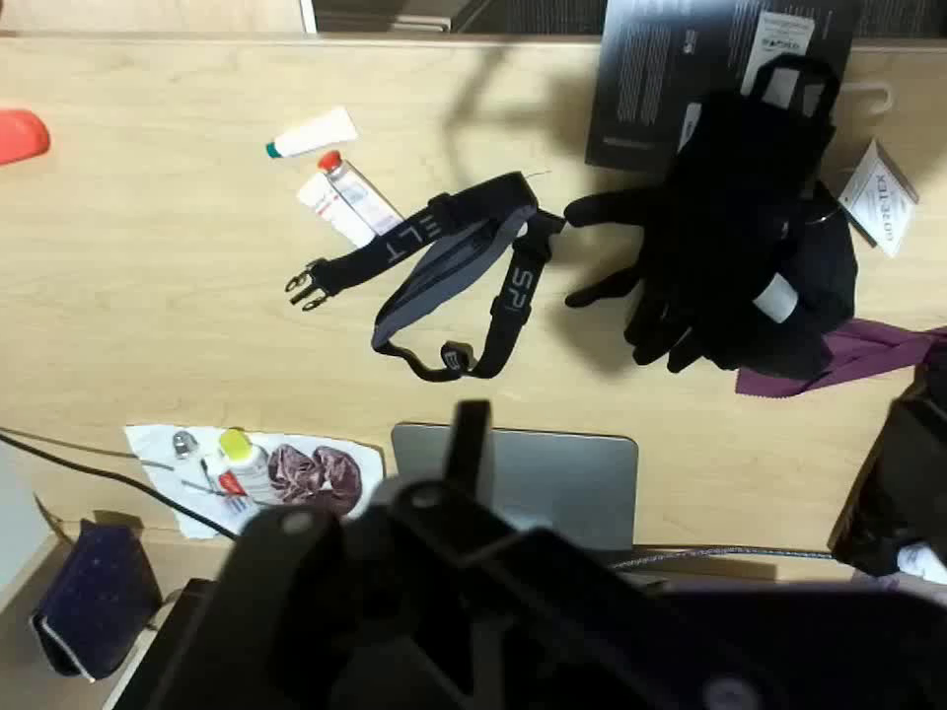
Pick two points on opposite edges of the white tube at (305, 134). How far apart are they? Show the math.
Real size ≈ 6.5 cm
Endpoints: (268, 144), (352, 122)
Size in pixels = sqrt((352 - 268)^2 + (144 - 122)^2) = 87 px
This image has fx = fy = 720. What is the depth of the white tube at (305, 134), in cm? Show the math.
Distance = focal length * real size / size in pixels = 720 * 6.5 / 87 = 53.8 cm
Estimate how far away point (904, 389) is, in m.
0.624
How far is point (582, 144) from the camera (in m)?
0.521
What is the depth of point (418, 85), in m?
0.508
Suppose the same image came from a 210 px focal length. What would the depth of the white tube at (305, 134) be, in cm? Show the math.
Distance = focal length * real size / size in pixels = 210 * 6.5 / 87 = 15.7 cm
